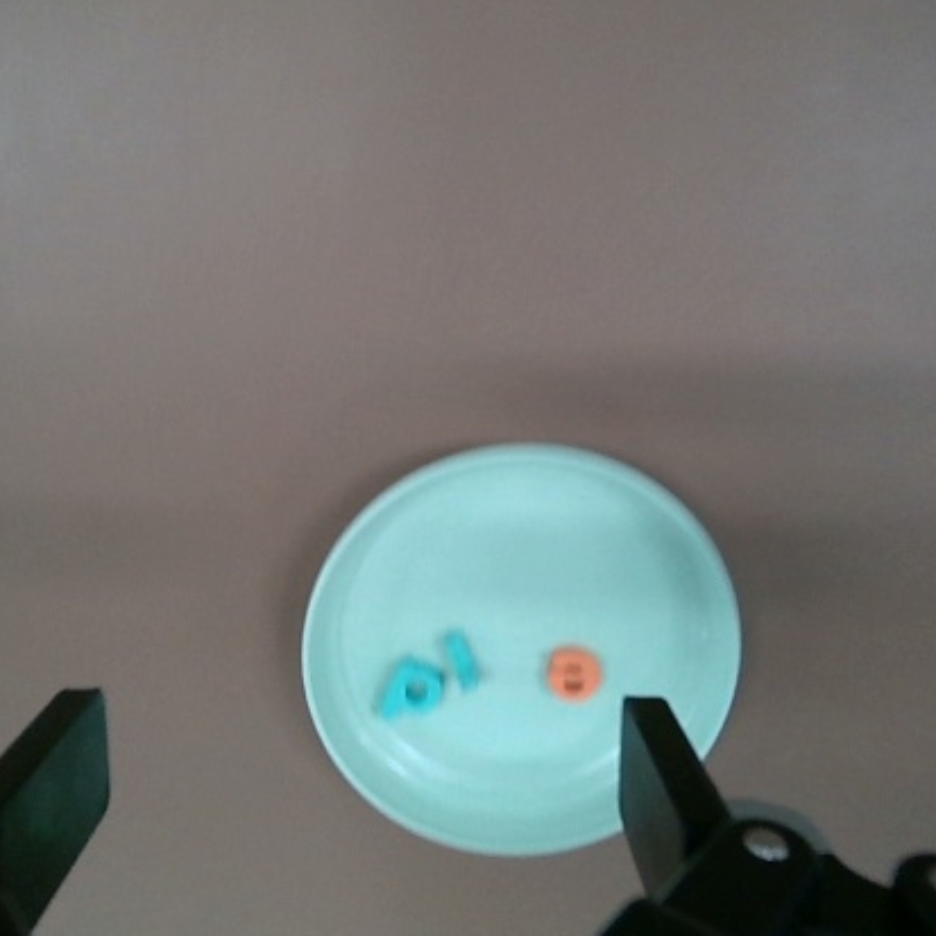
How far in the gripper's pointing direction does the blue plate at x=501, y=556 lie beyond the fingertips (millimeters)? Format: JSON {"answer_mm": 240}
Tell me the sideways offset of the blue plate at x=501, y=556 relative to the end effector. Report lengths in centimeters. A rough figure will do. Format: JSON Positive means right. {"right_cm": 5}
